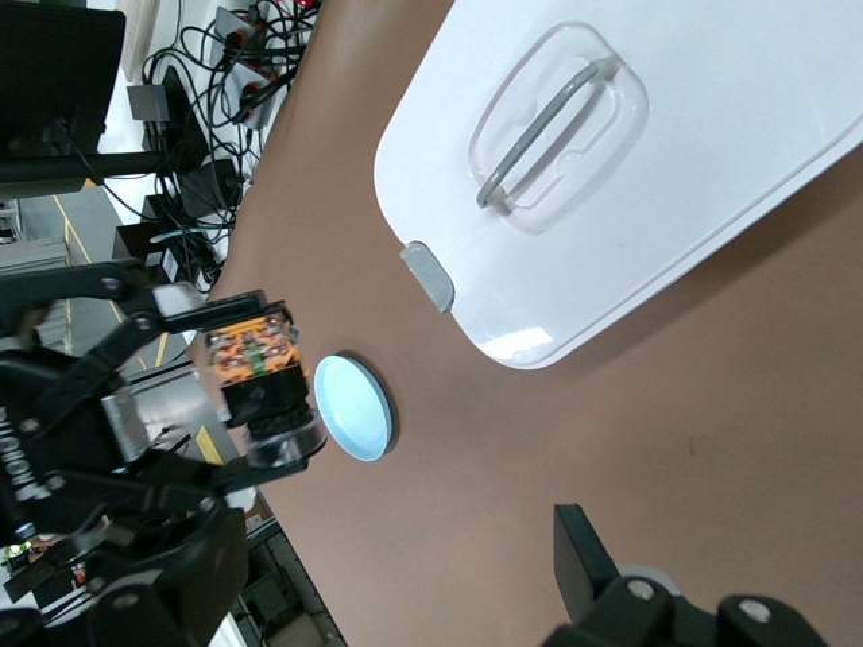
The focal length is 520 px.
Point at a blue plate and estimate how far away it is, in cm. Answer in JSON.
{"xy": [348, 394], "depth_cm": 87.0}
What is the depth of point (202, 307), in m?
0.247
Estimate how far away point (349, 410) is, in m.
0.884
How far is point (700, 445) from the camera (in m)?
0.487
